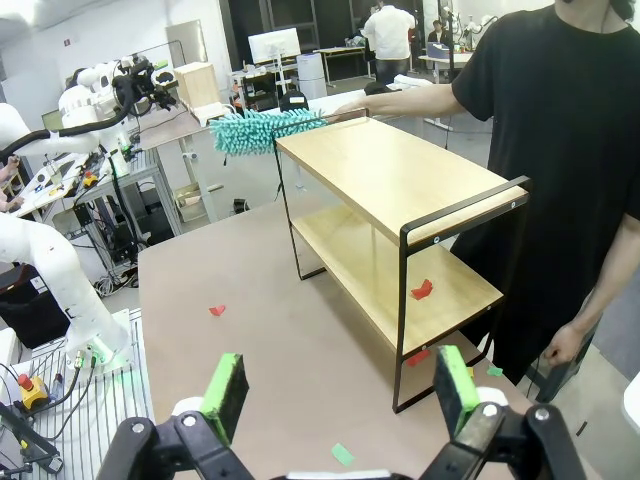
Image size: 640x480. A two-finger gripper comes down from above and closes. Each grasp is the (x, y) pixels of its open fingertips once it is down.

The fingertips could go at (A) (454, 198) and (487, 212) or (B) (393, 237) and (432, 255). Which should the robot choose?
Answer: A

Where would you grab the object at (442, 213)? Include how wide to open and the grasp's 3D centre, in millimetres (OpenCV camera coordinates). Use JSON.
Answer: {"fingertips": [[445, 201], [473, 219]], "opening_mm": 47, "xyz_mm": [157, -42, 381]}

